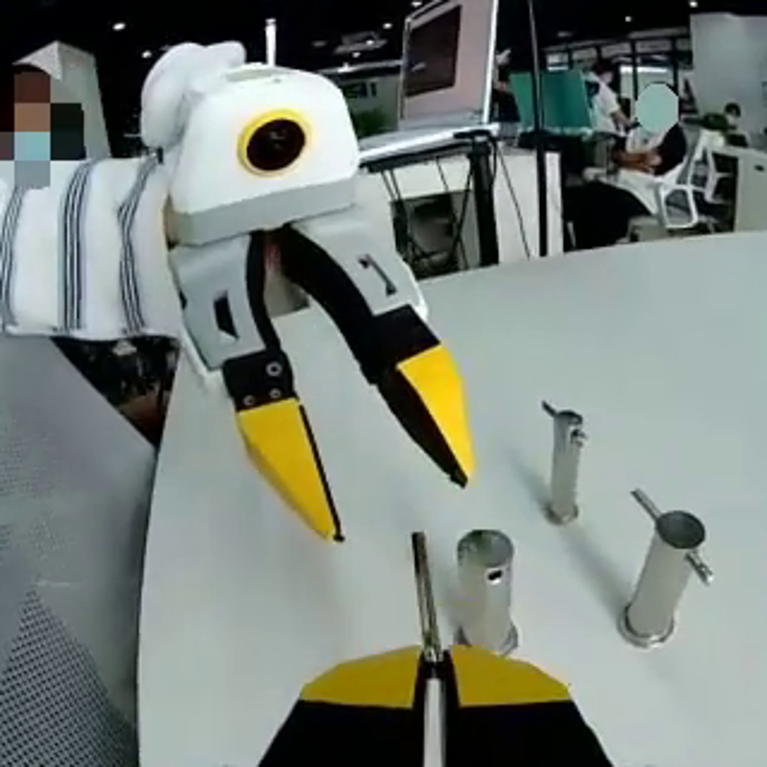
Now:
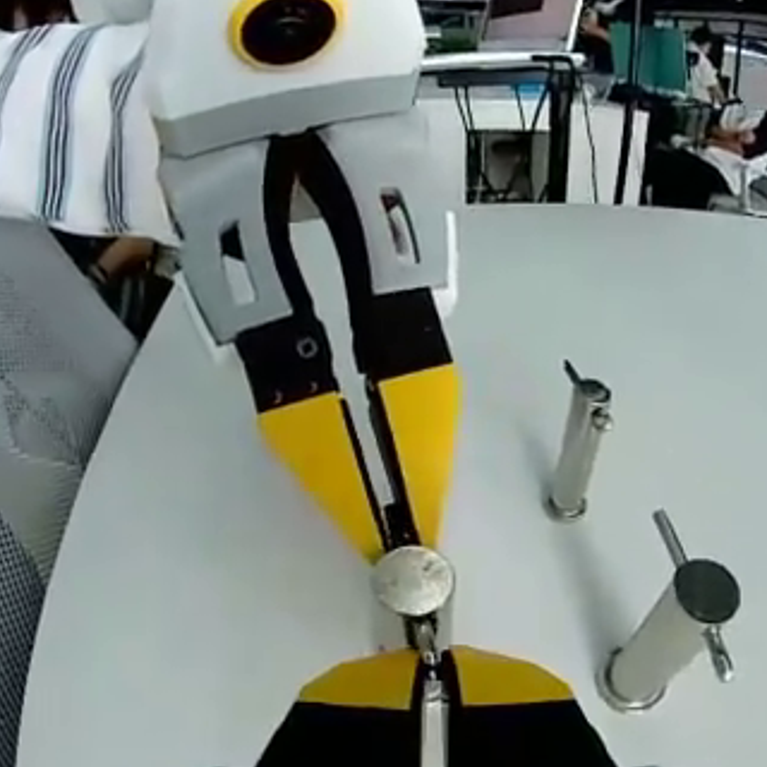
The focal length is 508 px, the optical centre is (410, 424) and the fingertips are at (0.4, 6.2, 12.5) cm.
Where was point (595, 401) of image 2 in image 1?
[572, 425]
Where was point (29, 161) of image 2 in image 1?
[48, 281]
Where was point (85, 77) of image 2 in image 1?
[91, 207]
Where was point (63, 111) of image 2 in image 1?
[75, 236]
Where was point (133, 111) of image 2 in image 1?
[140, 229]
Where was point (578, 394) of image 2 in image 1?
[558, 424]
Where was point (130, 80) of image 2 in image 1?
[134, 206]
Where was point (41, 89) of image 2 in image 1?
[51, 221]
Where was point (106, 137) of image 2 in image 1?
[118, 254]
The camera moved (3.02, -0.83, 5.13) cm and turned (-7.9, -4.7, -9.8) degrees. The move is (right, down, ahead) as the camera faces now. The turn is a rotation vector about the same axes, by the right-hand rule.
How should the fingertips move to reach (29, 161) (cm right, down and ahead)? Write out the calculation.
Match in image 1: (48, 281)
Lens distortion: too large to triangulate
Depth by eye ≈ 15.6 cm
Right of the camera ≈ -17.0 cm
Down from the camera ≈ -11.8 cm
From the fingertips = (right, down, depth) - fingertips = (-17.0, -11.8, 15.6) - (0.4, 6.2, 12.5) = (-17.4, -18.0, 3.1) cm
Between the fingers? no
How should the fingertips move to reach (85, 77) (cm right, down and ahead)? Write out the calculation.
Match in image 1: (91, 207)
Lens distortion: too large to triangulate
Depth by eye ≈ 14.3 cm
Right of the camera ≈ -13.8 cm
Down from the camera ≈ -14.7 cm
From the fingertips = (right, down, depth) - fingertips = (-13.8, -14.7, 14.3) - (0.4, 6.2, 12.5) = (-14.2, -20.9, 1.8) cm
Between the fingers? no
